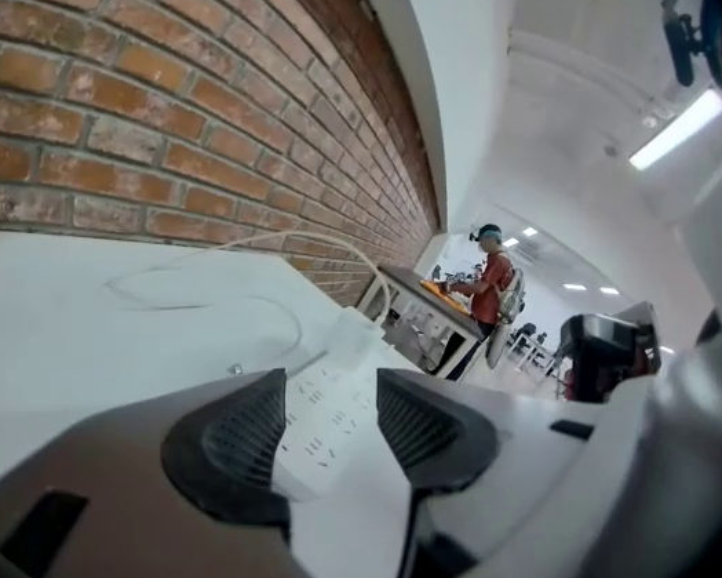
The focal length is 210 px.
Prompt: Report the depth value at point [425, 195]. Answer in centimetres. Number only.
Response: 142.5

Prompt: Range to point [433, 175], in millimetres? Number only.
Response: 1171

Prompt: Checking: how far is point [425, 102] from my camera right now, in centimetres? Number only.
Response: 55.1

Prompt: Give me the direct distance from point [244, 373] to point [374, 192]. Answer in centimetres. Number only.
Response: 81.1

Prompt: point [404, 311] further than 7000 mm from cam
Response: no

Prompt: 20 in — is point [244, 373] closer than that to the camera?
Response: yes

